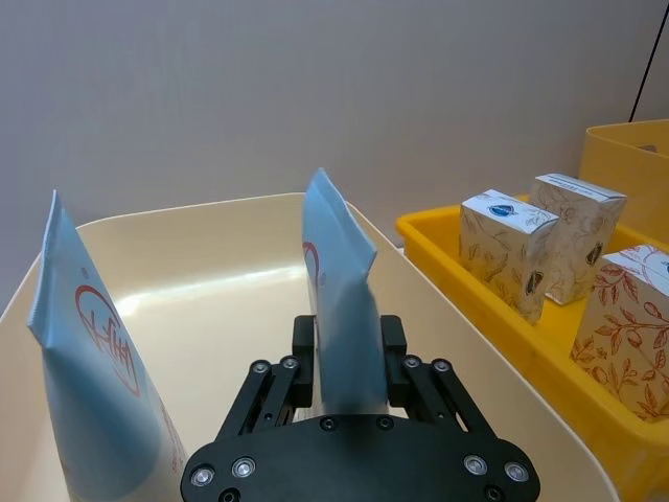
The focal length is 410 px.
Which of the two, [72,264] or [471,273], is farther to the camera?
[471,273]

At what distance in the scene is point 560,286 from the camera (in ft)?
1.156

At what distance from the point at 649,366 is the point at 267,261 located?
0.992 feet

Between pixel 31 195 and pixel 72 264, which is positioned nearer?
pixel 72 264

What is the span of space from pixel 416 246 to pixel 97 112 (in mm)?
268

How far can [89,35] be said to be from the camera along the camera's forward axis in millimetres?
287

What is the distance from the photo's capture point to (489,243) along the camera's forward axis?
0.300 m

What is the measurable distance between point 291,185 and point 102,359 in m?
0.300

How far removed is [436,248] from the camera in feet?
1.027

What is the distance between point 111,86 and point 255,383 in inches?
10.65

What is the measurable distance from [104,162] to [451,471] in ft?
1.101

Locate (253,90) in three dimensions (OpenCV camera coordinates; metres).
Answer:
(-0.066, -0.135, 0.340)

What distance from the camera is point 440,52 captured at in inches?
14.76

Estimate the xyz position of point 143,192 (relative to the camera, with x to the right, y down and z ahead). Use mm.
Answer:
(-163, -52, 352)

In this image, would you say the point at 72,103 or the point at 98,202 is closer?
the point at 72,103

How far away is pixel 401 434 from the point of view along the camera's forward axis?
0.126 m

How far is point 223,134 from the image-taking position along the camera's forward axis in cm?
34.9

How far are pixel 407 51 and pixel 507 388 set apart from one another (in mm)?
297

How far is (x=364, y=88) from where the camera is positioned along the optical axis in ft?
1.207

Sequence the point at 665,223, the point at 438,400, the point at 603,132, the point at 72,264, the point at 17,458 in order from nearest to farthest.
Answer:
1. the point at 72,264
2. the point at 438,400
3. the point at 17,458
4. the point at 665,223
5. the point at 603,132

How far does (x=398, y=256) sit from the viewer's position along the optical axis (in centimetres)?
29.5

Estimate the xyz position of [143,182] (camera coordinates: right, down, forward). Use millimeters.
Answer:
(-161, -60, 347)

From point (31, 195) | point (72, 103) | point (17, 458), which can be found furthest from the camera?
point (31, 195)
